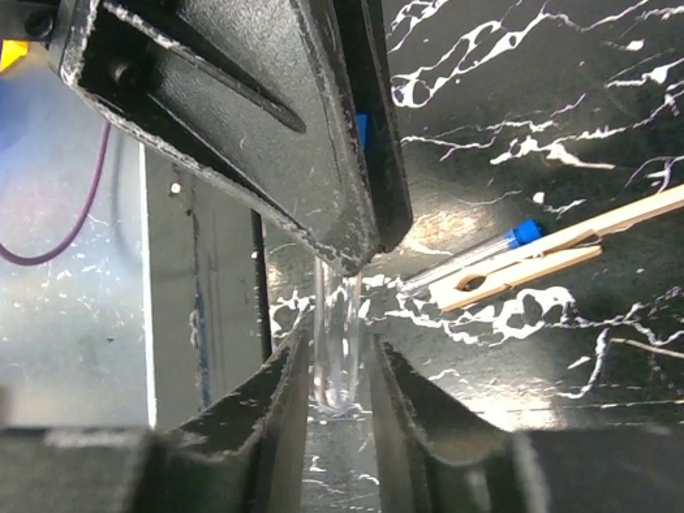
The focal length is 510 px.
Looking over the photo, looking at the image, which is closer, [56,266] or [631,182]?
[631,182]

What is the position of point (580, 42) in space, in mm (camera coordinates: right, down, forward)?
(131, -118, 282)

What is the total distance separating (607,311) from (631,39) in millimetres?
143

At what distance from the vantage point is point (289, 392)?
96 millimetres

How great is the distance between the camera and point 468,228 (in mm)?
300

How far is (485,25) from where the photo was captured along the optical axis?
31.4 cm

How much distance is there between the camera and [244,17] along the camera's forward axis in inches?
4.37

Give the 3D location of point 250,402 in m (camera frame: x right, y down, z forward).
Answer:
(-0.016, 0.026, 0.090)

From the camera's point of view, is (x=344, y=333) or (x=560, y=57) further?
(x=560, y=57)

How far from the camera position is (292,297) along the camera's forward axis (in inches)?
14.26

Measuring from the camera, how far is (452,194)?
0.309m

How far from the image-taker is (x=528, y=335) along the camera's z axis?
273 millimetres

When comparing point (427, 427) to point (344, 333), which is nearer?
point (427, 427)

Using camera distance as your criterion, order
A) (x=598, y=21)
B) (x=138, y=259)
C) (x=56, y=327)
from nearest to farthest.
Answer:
(x=598, y=21) < (x=138, y=259) < (x=56, y=327)

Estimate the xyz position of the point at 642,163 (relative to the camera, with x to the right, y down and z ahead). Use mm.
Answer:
(152, -47, 256)

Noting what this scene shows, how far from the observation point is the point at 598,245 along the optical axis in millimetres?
260

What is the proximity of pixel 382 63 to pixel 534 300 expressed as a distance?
187mm

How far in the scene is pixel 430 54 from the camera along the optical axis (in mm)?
331

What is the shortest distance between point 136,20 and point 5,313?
58.8cm

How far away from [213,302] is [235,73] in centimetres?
30.6

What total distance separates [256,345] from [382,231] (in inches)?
10.12

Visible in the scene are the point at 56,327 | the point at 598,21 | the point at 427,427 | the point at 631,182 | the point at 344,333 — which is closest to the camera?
the point at 427,427
